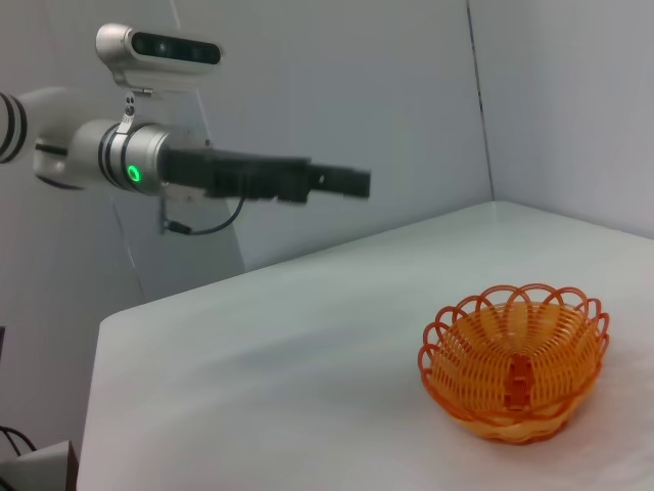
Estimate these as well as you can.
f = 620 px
Query: For this image, is pixel (592, 429) less than 0.2 m away from the camera? Answer yes or no.
Result: no
Query: Tell me the distance between the camera and pixel (121, 273). Use m. Roughly is fine.
Result: approximately 1.14 m
Query: Quick sanity check: pixel (496, 77) more than 1 m out from the camera? Answer yes or no.
Result: no
